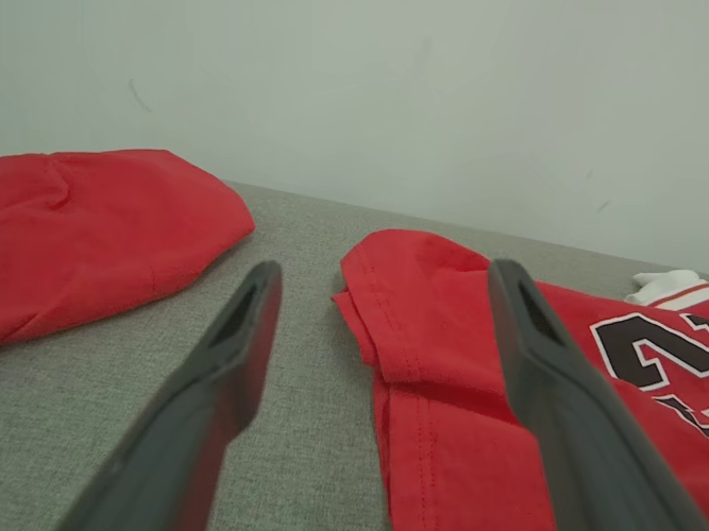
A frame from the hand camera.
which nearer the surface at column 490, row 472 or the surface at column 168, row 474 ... the surface at column 168, row 474
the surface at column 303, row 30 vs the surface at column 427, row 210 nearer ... the surface at column 303, row 30
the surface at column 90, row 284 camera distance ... 25.5 centimetres
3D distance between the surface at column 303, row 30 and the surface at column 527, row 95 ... 25.0 centimetres
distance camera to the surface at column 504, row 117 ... 55.9 centimetres
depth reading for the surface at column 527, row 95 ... 54.7 centimetres
